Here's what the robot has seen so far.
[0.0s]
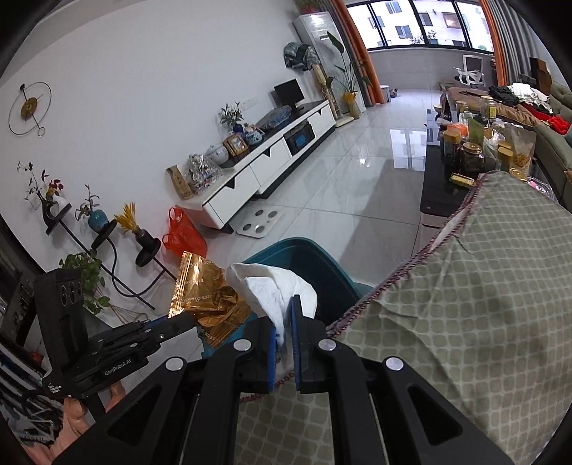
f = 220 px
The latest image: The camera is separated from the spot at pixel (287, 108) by 188 cm.
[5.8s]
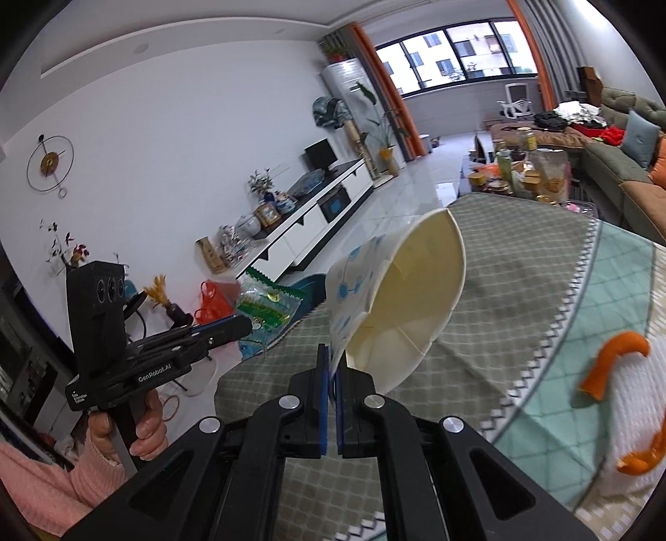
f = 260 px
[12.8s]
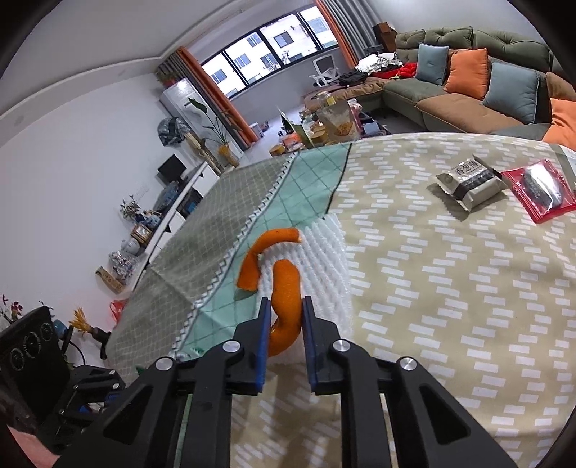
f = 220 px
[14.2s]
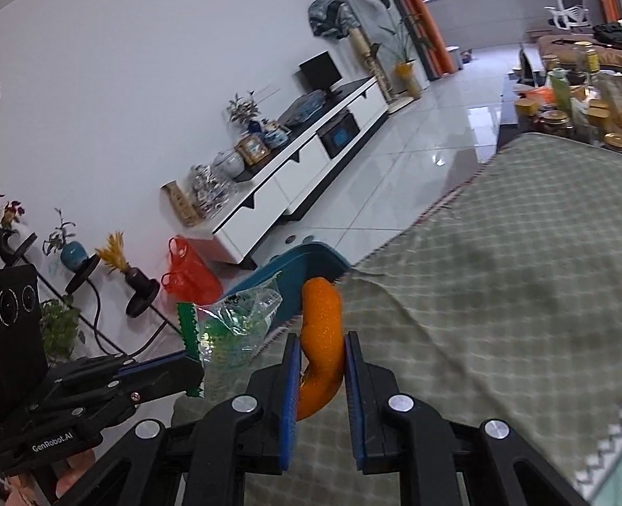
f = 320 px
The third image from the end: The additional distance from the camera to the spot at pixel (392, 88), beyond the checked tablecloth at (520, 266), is 227 cm.
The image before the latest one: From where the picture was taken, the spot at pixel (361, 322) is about 12 cm away.
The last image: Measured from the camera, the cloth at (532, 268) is 15 cm away.
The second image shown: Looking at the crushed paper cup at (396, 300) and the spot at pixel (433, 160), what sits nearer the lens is the crushed paper cup at (396, 300).
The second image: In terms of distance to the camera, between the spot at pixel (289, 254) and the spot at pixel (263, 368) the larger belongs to the spot at pixel (289, 254).
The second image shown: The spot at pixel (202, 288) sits 153 cm from the camera.
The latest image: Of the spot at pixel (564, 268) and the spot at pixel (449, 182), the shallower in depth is the spot at pixel (564, 268).
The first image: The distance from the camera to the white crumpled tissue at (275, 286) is 13 cm.
